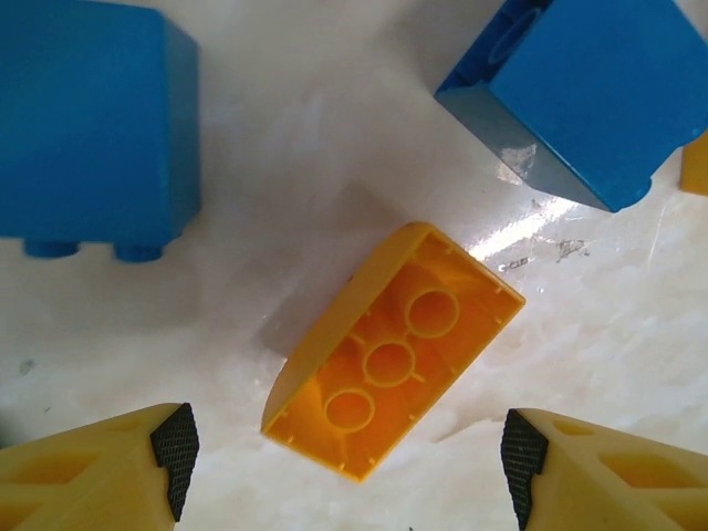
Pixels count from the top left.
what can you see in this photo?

blue and orange-yellow toy bricks, two gripper fingers

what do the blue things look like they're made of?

plastic

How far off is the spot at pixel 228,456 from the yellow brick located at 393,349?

It comes to 6.6 cm.

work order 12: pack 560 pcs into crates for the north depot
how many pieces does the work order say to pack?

560 pcs

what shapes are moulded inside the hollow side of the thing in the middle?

three round rings in a row

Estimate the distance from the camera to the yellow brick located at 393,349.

About 10.7 cm.

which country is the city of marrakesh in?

marrakesh is in morocco.

